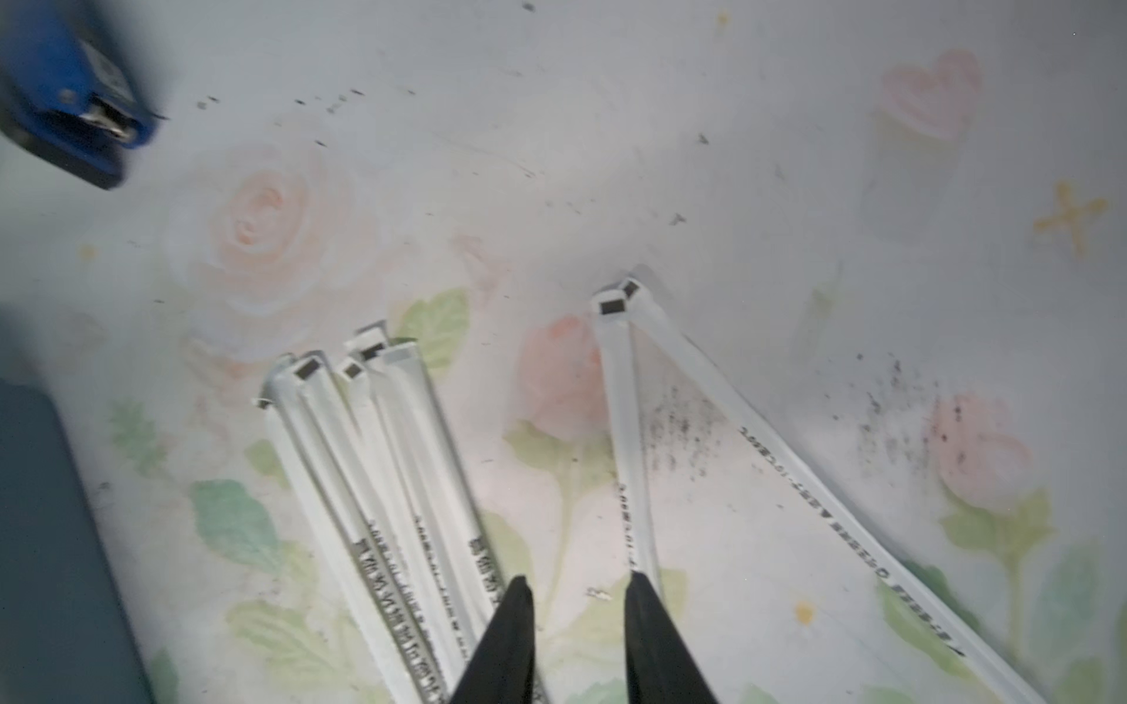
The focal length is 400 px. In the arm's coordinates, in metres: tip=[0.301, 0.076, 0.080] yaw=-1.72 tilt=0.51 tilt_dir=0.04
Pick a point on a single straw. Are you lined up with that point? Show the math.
Single straw: at (628, 457)
Where the gripper would land: (586, 502)
Error right in the picture ≈ 0.018 m
Error up in the picture ≈ 0.018 m
Picture right, in the arm's axes = (cos(yaw), sin(yaw)) = (cos(-1.72), sin(-1.72)) = (-0.149, -0.989)
Picture up, in the arm's axes = (-sin(yaw), cos(yaw)) = (0.989, -0.149)
Move = error right × picture right + error up × picture up = 0.018 × (-0.149, -0.989) + 0.018 × (0.989, -0.149) = (0.015, -0.020) m
Target = tip + move = (0.301, 0.076) + (0.015, -0.020) = (0.316, 0.056) m
Length of the move = √(0.015² + (-0.020)²) = 0.025 m
Lined up (within 0.02 m)? 0.025 ≥ 0.02, so no
